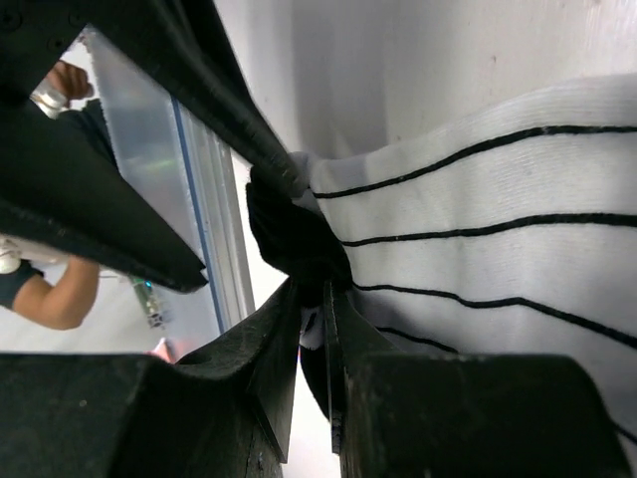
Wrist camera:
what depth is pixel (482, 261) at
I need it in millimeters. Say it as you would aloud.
ninety millimetres
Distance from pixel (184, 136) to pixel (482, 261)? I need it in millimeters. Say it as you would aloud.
two hundred fifty-one millimetres
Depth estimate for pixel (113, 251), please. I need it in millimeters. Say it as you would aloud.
ninety-two millimetres
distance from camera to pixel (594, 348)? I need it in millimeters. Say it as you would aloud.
seventy-six millimetres
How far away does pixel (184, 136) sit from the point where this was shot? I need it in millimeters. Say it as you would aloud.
two hundred eighty-three millimetres
